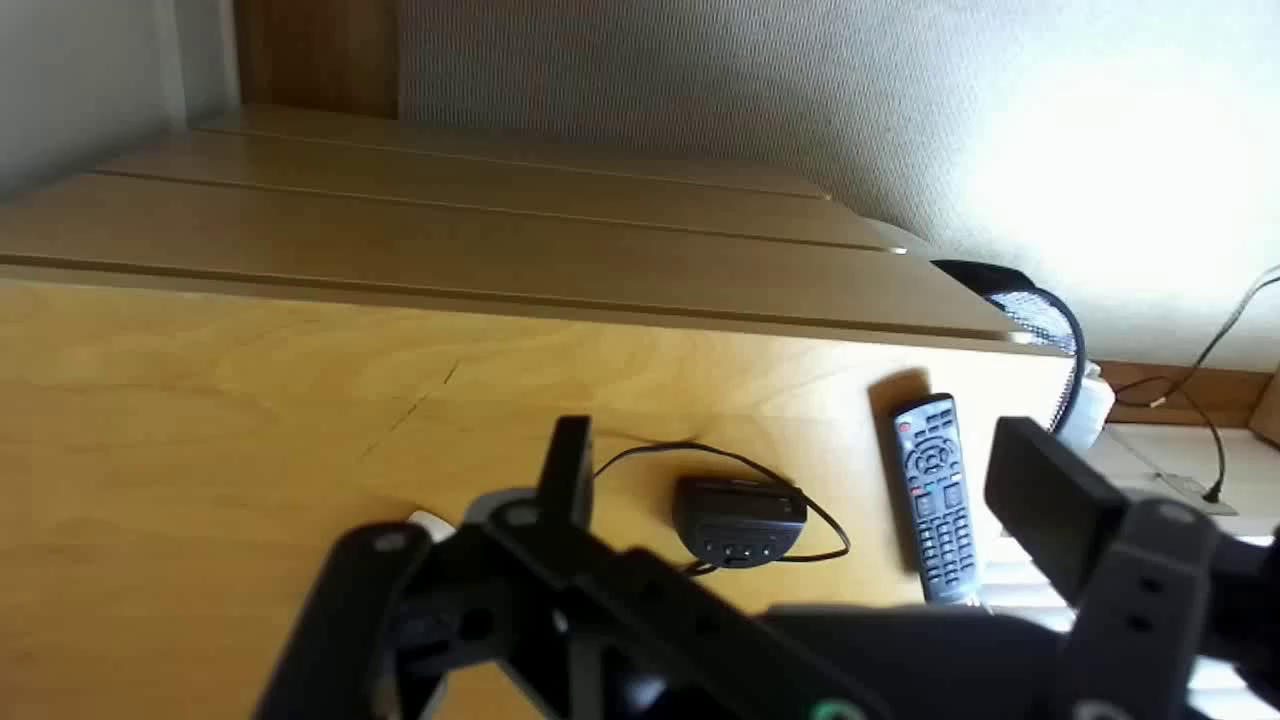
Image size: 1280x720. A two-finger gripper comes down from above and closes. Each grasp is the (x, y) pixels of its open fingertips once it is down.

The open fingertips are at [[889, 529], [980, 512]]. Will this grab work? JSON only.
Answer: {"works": true}

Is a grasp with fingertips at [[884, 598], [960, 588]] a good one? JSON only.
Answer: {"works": false, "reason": "slips"}

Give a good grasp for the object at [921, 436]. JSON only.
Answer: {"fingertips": [[889, 514], [972, 484]]}

